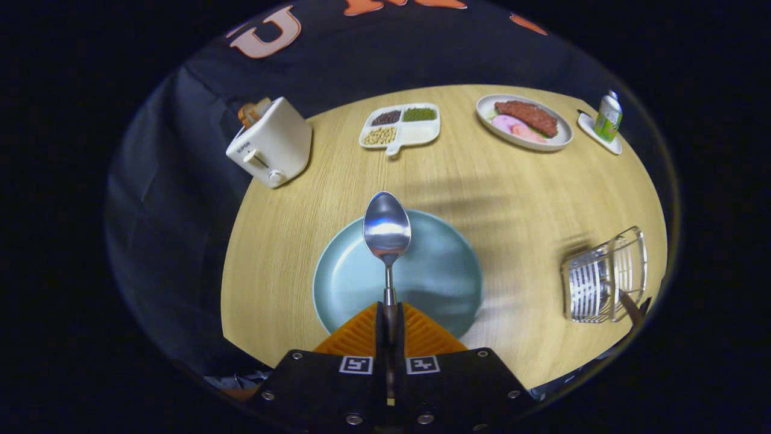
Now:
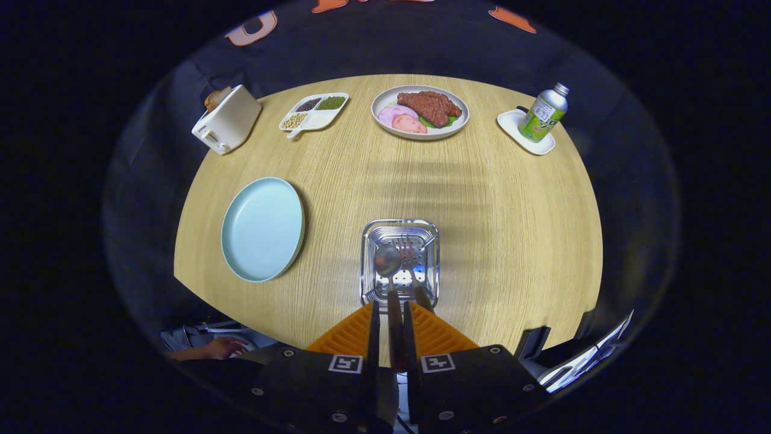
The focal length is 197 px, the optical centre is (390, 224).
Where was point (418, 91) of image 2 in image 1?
[506, 101]
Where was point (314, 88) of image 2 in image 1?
[376, 102]
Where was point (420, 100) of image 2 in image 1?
[521, 109]
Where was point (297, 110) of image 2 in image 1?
[374, 124]
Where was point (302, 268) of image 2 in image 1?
[475, 327]
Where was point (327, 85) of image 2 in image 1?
[391, 98]
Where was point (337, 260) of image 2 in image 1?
[523, 304]
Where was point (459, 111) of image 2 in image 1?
[554, 119]
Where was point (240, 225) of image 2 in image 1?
[345, 282]
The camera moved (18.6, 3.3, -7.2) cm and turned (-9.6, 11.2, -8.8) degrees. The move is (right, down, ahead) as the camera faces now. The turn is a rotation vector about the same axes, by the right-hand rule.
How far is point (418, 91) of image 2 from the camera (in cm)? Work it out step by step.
In image 1: (506, 101)
Lens distortion: too large to triangulate
Estimated depth ≈ 36.5 cm
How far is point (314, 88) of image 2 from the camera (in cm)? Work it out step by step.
In image 1: (376, 102)
Lens distortion: too large to triangulate
Estimated depth ≈ 45.6 cm
